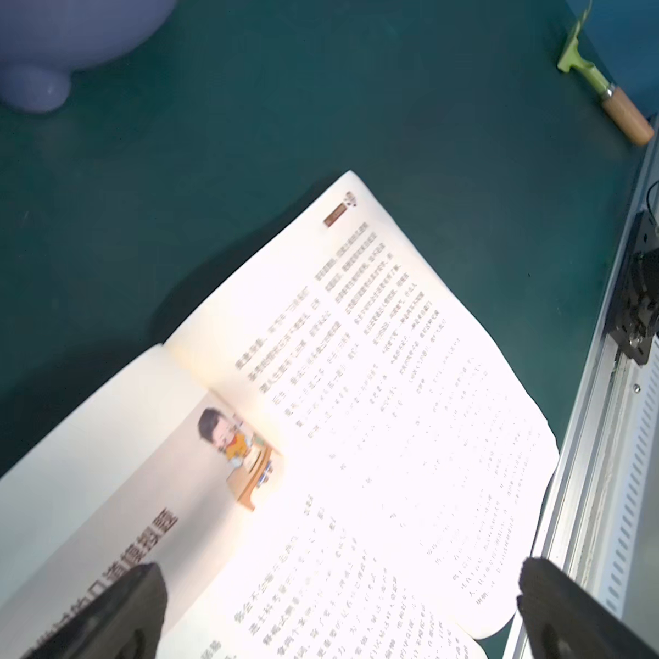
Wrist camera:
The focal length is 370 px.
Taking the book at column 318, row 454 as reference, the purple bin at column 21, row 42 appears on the left side in the photo.
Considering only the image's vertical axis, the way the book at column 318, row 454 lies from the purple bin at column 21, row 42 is down.
